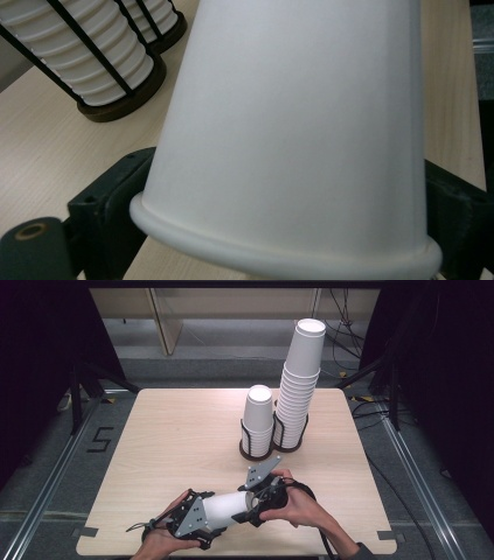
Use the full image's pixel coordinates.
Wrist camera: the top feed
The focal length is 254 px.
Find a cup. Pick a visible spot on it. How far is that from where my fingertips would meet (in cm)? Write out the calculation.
Where the fingertips would meet: at (268, 156), depth ≈ 11.4 cm
Cup: at (291, 127), depth ≈ 5.7 cm
Forward = object depth - fingertip depth = 5.7 - 11.4 = -5.7 cm
Right of the fingertips ≈ 0.0 cm
Down from the fingertips ≈ -1.0 cm
Straight-line distance = sqrt(forward^2 + right^2 + down^2) = sqrt((-5.7)^2 + 0.0^2 + (-1.0)^2) = 5.8 cm
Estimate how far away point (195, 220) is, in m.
0.06
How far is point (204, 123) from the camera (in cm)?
6.3
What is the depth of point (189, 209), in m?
0.06
